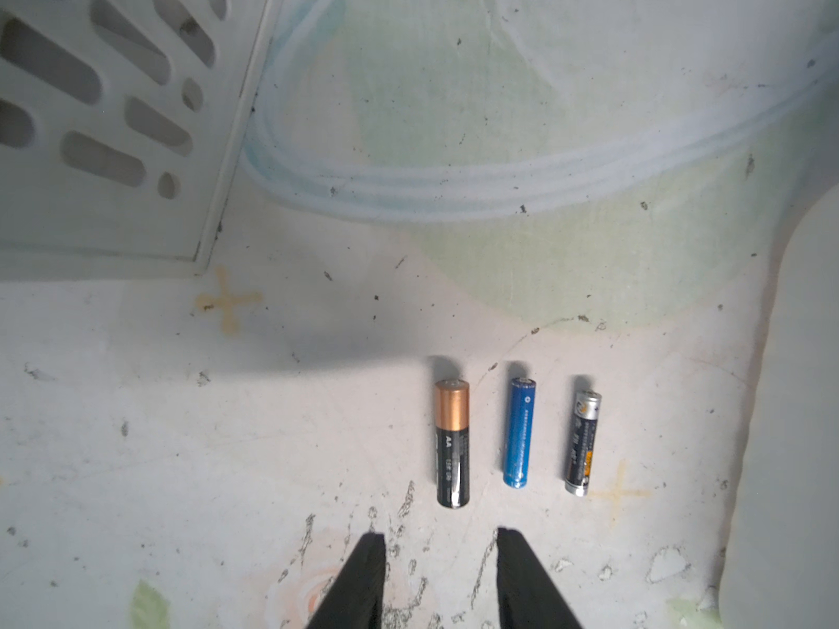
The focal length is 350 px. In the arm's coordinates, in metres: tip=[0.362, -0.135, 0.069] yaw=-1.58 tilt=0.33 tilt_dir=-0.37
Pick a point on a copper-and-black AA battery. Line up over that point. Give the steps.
Copper-and-black AA battery: pixel (453, 444)
Spot straight below the gripper: (426, 434)
Gap right in the image ≈ 0.010 m
Gap up in the image ≈ 0.001 m
Image right, in the arm's axes = (cos(yaw), sin(yaw)) = (cos(-1.58), sin(-1.58)) = (-0.009, -1.000)
Image up, in the arm's axes = (-sin(yaw), cos(yaw)) = (1.000, -0.009)
Move = gap right × image right + gap up × image up = 0.010 × (-0.009, -1.000) + 0.001 × (1.000, -0.009) = (0.001, -0.010) m
Target = tip + move = (0.362, -0.135) + (0.001, -0.010) = (0.363, -0.145) m
Length of the move = √(0.001² + (-0.010)²) = 0.010 m
Lined up before the move (within 0.02 m)? 0.010 < 0.02, so yes
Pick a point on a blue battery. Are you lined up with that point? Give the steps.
Blue battery: pixel (519, 433)
Spot straight below the gripper: (426, 434)
Gap right in the image ≈ 0.038 m
Gap up in the image ≈ 0.003 m
Image right, in the arm's axes = (cos(yaw), sin(yaw)) = (cos(-1.58), sin(-1.58)) = (-0.009, -1.000)
Image up, in the arm's axes = (-sin(yaw), cos(yaw)) = (1.000, -0.009)
Move = gap right × image right + gap up × image up = 0.038 × (-0.009, -1.000) + 0.003 × (1.000, -0.009) = (0.003, -0.038) m
Target = tip + move = (0.362, -0.135) + (0.003, -0.038) = (0.365, -0.173) m
Length of the move = √(0.003² + (-0.038)²) = 0.038 m
Lined up (within 0.02 m)? 0.038 ≥ 0.02, so no
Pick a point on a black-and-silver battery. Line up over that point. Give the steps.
Black-and-silver battery: pixel (583, 444)
Spot straight below the gripper: (426, 434)
Gap right in the image ≈ 0.066 m
Gap up in the image ≈ -0.003 m
Image right, in the arm's axes = (cos(yaw), sin(yaw)) = (cos(-1.58), sin(-1.58)) = (-0.009, -1.000)
Image up, in the arm's axes = (-sin(yaw), cos(yaw)) = (1.000, -0.009)
Move = gap right × image right + gap up × image up = 0.066 × (-0.009, -1.000) + (-0.003) × (1.000, -0.009) = (-0.004, -0.066) m
Target = tip + move = (0.362, -0.135) + (-0.004, -0.066) = (0.358, -0.201) m
Length of the move = √((-0.004)² + (-0.066)²) = 0.066 m
Lined up before the move (within 0.02 m)? 0.066 ≥ 0.02, so no
